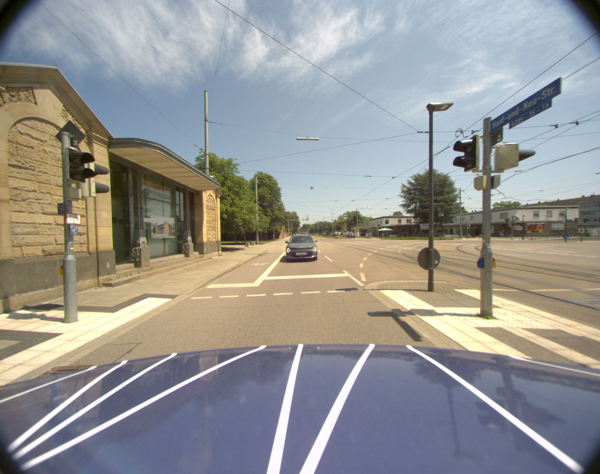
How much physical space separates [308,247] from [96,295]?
360 inches

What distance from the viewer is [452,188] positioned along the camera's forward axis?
177ft

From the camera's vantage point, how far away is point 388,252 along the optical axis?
15732 mm

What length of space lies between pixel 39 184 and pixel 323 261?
396 inches

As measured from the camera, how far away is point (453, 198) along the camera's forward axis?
52124mm

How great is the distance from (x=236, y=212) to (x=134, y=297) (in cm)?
1298

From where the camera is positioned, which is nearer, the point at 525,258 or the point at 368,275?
the point at 368,275

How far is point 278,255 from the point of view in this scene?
56.0 feet

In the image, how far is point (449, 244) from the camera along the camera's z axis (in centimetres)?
2285

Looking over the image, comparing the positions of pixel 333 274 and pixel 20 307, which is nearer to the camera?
pixel 20 307

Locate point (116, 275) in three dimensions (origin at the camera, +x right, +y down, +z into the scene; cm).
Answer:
(-605, 117, 689)

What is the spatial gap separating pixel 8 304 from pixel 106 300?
1487mm

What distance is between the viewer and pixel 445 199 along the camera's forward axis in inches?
2084

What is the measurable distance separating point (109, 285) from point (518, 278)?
1319 centimetres

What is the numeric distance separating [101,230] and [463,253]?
19.2 m

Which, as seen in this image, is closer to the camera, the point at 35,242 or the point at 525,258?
the point at 35,242

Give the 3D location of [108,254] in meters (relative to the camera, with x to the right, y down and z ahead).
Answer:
(-5.78, 0.44, 6.31)

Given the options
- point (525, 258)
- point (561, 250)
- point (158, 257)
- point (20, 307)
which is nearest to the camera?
point (20, 307)

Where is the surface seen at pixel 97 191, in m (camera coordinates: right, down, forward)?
(-4.03, -0.94, 4.16)

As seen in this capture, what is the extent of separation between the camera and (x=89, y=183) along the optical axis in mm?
3787

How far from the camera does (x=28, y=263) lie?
4.52m

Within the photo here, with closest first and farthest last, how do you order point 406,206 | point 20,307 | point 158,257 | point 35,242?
point 20,307, point 35,242, point 158,257, point 406,206

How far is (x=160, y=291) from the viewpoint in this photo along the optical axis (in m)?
6.32
